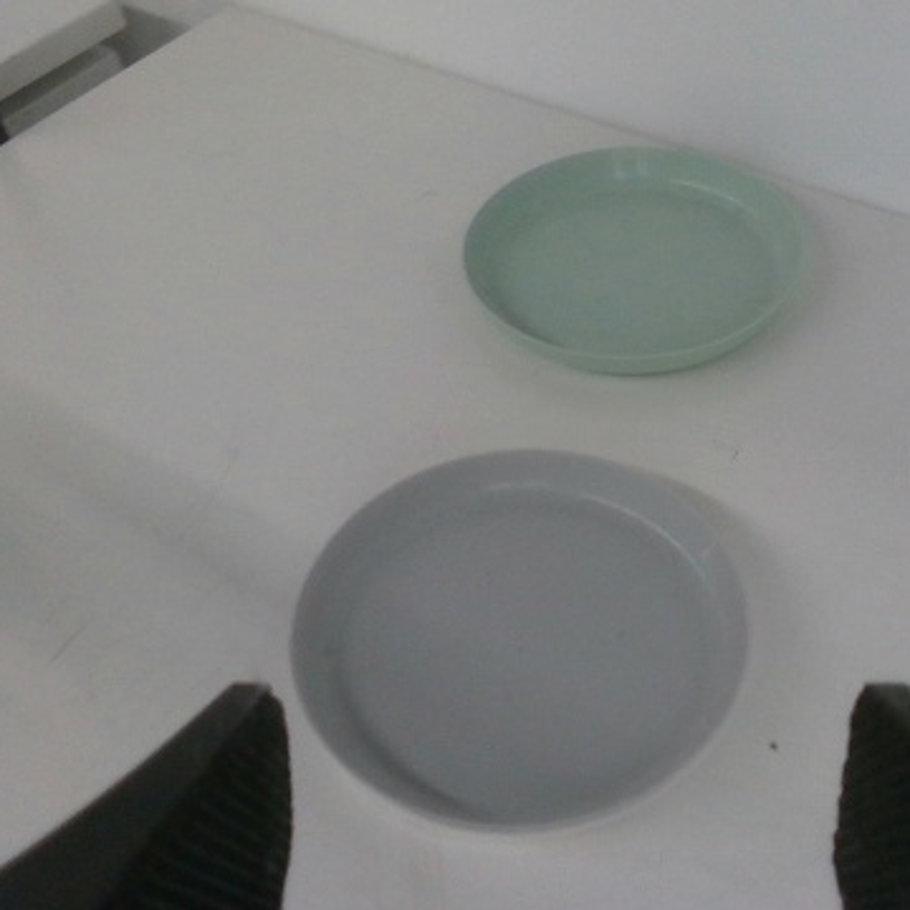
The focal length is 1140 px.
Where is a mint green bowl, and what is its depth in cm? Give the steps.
Location: (638, 241)
Edge pixels: (466, 260), (802, 260)
Apparent size = 802 - 466 = 336 px
Actual size ≈ 17.8 cm
Distance = focal length * actual size / apparent size = 1140 * 17.8 / 336 = 60.4 cm
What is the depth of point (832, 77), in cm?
63.4
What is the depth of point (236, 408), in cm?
58.3
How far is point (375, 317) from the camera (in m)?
0.616
